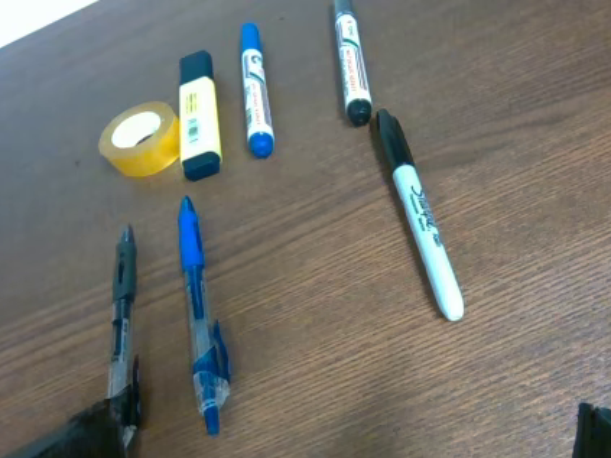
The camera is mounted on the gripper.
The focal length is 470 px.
What's the grasp width for the tape roll at <137, 143>? Reply in plain English. Answer: 5.2 cm or so.
Based on this photo, what's the distance between the tape roll at <137, 143> and the blue pen at <208, 351>? Reply in plain English. Answer: I'd say 16.8 cm.
